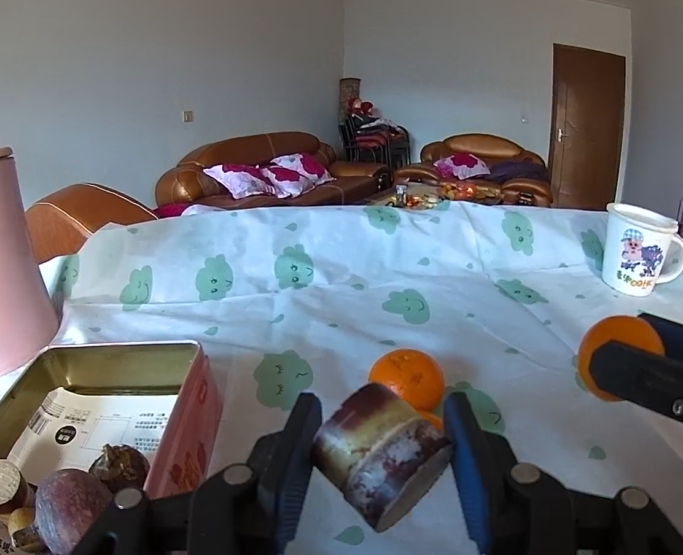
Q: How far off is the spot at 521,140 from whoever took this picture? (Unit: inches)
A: I'd estimate 148.1 inches.
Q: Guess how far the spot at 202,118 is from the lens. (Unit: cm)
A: The depth is 276.7 centimeters.
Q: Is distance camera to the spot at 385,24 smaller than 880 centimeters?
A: yes
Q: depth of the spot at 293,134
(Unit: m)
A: Around 3.514 meters.
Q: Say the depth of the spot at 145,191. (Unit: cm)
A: I'd say 245.2 centimeters.
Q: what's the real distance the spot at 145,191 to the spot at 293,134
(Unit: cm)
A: Roughly 162.6 centimeters.
